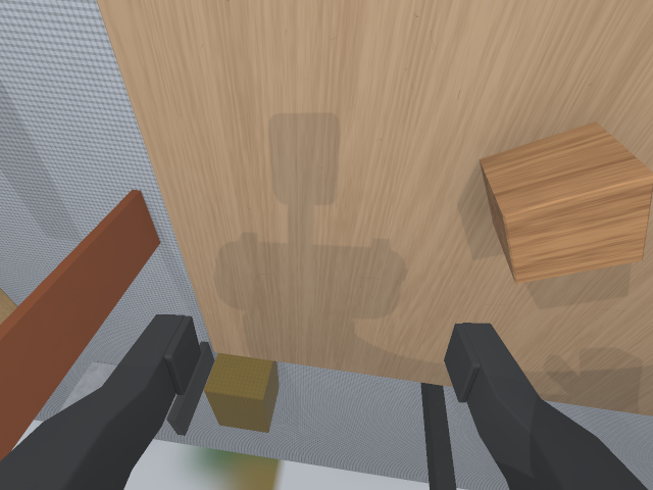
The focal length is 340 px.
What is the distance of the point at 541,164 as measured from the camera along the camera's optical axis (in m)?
0.173

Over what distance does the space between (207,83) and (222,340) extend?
0.285m

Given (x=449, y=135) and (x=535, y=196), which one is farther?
(x=449, y=135)

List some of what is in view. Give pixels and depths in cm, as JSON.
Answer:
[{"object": "block", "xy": [568, 203], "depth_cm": 15.2}]

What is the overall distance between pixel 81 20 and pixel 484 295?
135.8 centimetres

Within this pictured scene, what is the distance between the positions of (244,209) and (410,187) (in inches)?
4.74

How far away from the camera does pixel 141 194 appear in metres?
1.450

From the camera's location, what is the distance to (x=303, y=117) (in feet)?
0.647

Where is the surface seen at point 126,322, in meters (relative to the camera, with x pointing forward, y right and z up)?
(2.230, -1.328, -0.510)

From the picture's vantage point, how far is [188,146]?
0.721ft

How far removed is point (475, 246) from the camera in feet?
0.809

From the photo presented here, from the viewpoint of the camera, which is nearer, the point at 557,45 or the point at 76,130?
the point at 557,45

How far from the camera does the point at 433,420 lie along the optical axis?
1.447 meters

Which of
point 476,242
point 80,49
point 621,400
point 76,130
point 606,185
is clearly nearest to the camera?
point 606,185

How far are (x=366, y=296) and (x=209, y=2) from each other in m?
0.233

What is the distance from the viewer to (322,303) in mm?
316

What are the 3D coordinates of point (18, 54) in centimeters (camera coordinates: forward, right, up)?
(111.6, -102.0, 63.1)

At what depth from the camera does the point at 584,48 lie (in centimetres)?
15.8
